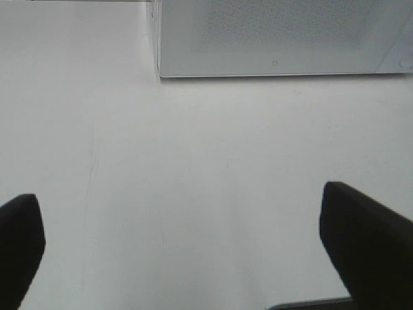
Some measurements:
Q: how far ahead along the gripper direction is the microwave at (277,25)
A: approx. 38.4 centimetres
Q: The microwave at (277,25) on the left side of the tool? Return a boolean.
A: false
